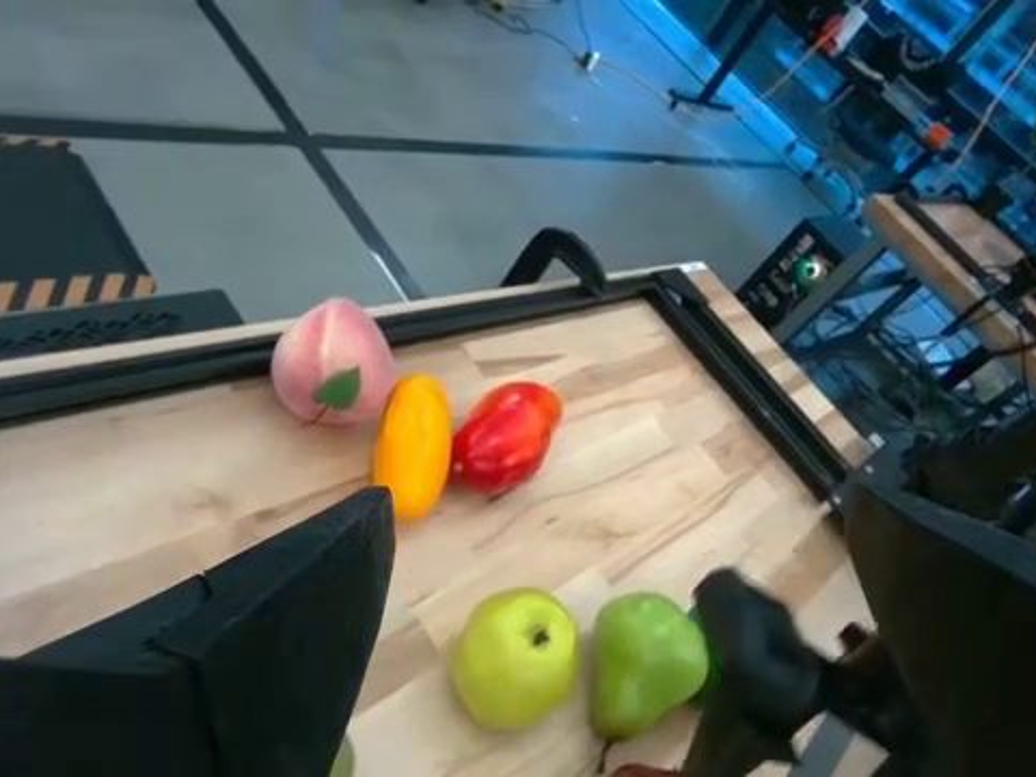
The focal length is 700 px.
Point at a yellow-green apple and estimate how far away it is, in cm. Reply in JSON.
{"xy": [514, 668], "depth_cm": 37.6}
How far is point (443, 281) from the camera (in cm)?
214.3
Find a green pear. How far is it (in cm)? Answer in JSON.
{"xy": [648, 637], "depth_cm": 43.0}
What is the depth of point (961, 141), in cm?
386.3
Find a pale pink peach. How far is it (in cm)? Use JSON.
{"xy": [331, 342], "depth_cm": 44.0}
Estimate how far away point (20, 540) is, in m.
0.343
